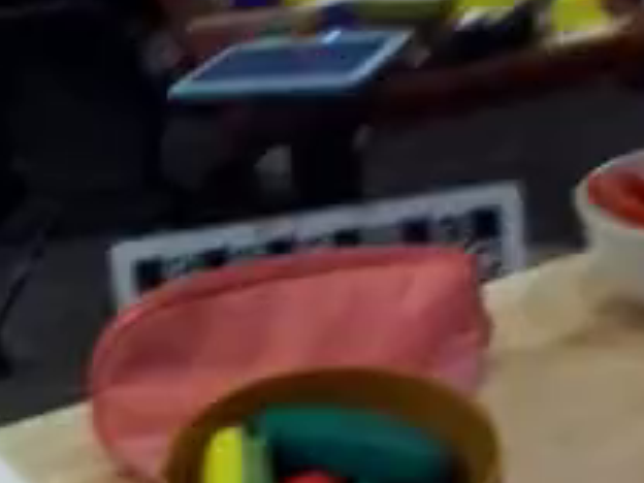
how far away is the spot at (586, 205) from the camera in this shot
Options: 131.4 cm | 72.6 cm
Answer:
72.6 cm
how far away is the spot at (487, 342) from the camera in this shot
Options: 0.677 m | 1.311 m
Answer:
0.677 m
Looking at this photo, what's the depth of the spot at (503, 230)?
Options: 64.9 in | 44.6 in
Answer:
64.9 in
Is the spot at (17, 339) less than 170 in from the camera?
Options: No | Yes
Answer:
Yes
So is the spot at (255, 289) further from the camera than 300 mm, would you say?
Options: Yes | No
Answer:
Yes
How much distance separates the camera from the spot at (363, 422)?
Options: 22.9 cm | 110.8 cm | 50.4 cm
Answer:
50.4 cm
